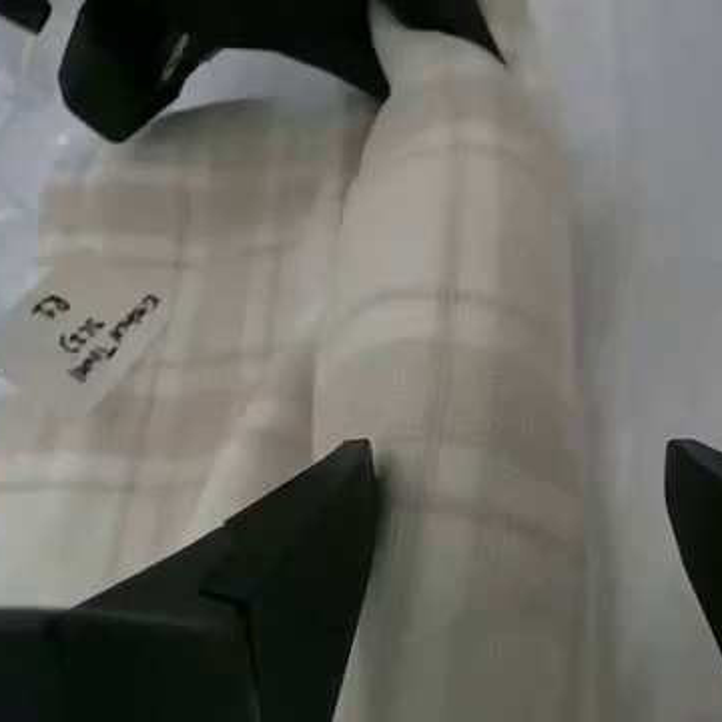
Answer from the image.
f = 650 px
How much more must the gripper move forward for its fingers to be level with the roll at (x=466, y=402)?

I'd say 1.3 cm.

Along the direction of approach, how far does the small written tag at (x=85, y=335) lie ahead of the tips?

Something like 10.1 cm.

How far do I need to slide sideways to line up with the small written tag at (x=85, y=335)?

It comes to 13.1 cm left.

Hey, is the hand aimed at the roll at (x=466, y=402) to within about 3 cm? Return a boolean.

True

